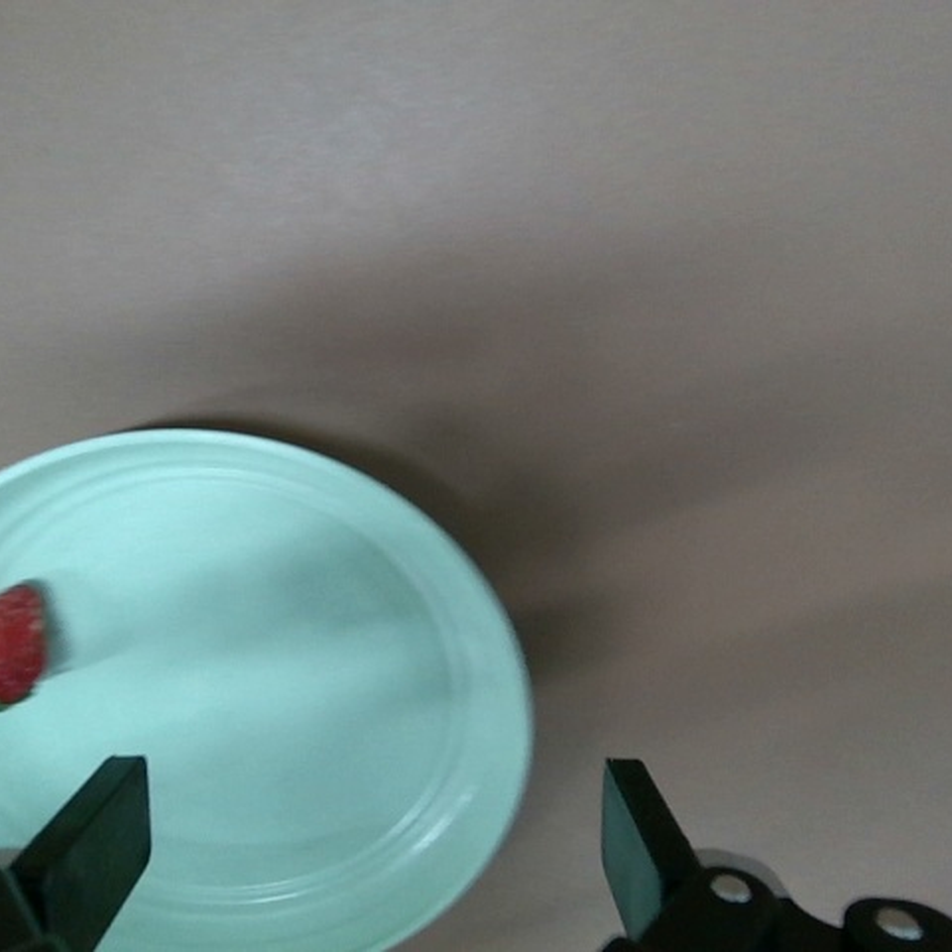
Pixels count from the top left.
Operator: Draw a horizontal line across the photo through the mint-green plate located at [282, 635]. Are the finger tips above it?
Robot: No.
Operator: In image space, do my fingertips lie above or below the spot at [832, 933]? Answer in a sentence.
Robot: The fingertips appear above the spot at [832, 933] in the picture.
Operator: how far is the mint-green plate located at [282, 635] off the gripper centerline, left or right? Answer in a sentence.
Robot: Lining my fingers up with the mint-green plate located at [282, 635] takes a sideways move of 3.5 centimeters to the left.
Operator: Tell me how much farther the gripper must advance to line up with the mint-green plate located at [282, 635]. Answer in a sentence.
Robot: Only counting the approach direction, the mint-green plate located at [282, 635] is forward of the fingertip plane by 7.8 centimeters.
